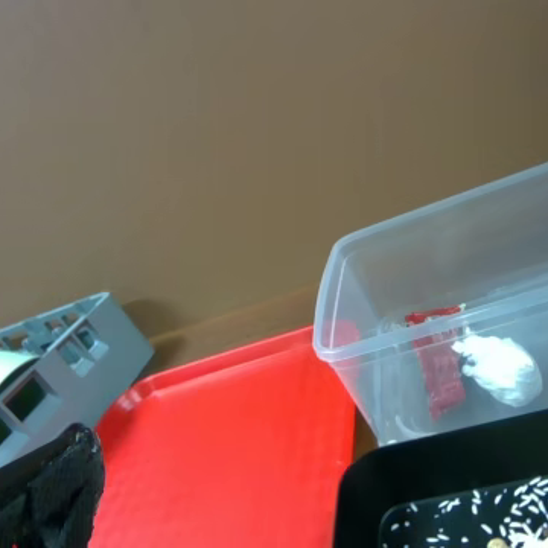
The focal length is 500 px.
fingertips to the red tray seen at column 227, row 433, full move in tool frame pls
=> Move 10 centimetres left, 24 centimetres down and 26 centimetres forward.
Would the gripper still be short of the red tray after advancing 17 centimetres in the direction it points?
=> yes
